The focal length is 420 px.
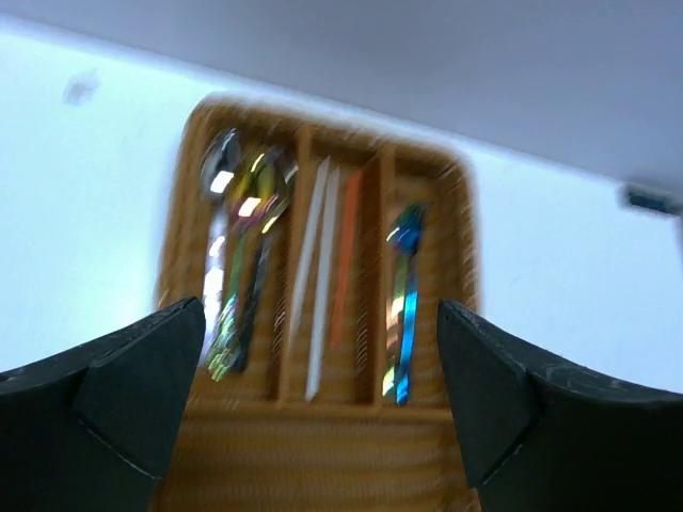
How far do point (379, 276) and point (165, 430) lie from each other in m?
0.309

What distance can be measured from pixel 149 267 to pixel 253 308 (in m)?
0.100

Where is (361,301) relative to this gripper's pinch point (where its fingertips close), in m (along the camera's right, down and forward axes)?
(0.033, 0.025, 0.271)

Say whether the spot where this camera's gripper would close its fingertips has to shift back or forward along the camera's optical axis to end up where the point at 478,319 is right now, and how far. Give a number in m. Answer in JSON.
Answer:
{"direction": "back", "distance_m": 0.031}

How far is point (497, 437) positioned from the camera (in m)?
0.092

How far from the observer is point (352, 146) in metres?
0.434

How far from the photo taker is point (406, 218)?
45.6 centimetres

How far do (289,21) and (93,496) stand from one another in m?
0.408

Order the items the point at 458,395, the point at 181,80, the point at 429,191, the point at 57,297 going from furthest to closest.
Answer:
1. the point at 429,191
2. the point at 181,80
3. the point at 57,297
4. the point at 458,395

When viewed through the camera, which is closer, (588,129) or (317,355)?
(317,355)

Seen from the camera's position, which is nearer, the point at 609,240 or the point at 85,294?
the point at 85,294

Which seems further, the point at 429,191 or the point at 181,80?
the point at 429,191

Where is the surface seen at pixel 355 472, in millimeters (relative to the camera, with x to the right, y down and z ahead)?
(20, 193, 379)

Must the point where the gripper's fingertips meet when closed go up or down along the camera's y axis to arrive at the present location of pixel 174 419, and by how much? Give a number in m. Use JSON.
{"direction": "down", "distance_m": 0.031}

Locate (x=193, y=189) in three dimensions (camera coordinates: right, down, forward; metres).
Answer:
(-0.117, -0.059, 0.352)

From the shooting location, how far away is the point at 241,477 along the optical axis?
349 mm

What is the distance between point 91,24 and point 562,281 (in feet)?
1.951

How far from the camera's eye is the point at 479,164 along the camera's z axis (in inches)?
20.61

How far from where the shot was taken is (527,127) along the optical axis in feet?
1.700

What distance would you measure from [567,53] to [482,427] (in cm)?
43.3

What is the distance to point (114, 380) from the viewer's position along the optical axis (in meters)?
0.091

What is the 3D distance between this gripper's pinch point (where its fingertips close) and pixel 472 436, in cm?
6.5

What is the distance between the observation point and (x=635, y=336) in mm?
532

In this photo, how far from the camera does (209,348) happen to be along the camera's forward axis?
35.7 cm

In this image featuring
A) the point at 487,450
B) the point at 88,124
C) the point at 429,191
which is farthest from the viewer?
the point at 429,191

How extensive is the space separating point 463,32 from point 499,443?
1.311ft

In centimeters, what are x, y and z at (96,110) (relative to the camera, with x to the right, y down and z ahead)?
(-22.5, -14.2, 39.5)
